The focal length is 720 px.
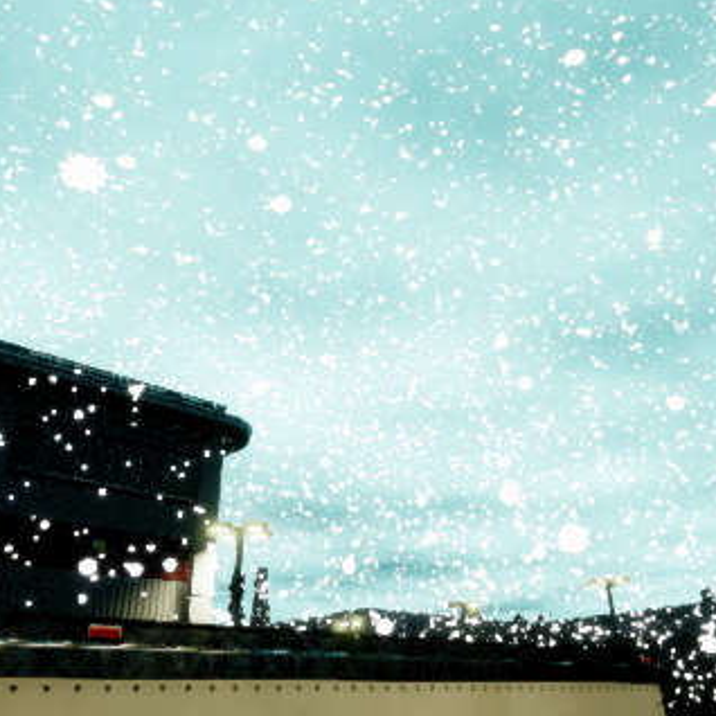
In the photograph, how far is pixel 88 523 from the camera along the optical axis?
2478cm

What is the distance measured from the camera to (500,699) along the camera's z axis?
4.46 meters

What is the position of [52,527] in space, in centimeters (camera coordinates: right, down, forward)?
(-988, 549, 2393)

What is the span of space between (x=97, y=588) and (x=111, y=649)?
23.5 metres

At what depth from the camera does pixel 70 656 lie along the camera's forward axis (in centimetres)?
284

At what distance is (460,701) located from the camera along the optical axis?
13.8 ft

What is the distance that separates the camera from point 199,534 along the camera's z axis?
2727 centimetres

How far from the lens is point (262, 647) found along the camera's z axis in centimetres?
349

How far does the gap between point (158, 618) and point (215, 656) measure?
24215mm

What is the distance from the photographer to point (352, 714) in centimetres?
367

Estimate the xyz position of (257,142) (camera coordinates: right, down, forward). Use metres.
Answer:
(-0.89, -1.93, 6.43)

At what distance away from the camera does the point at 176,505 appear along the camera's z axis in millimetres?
27261

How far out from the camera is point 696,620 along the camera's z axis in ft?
195

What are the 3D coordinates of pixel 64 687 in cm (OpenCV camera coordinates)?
(-111, 125, 280)
